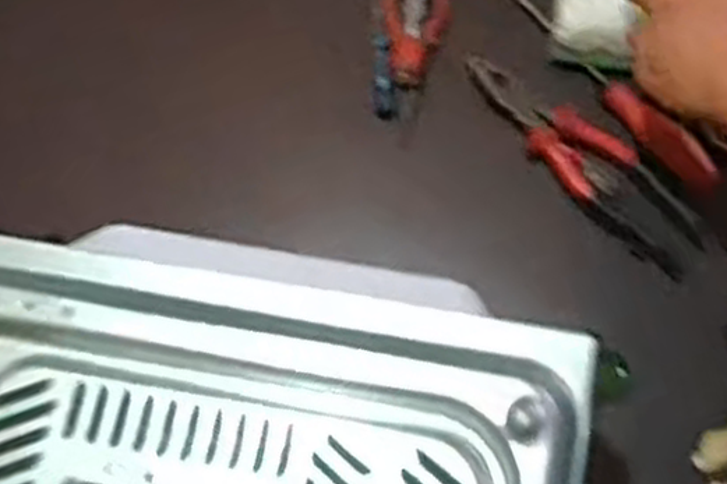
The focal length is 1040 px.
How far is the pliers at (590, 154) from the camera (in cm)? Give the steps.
Edges: (466, 61), (688, 264)
Physical size across the line of sight ≈ 21.7 cm
Apparent size = √((688 − 466)² + (264 − 61)²) = 301 px
Depth = focal length × physical size ÷ apparent size = 1040 × 21.7 ÷ 301 = 75.0 cm
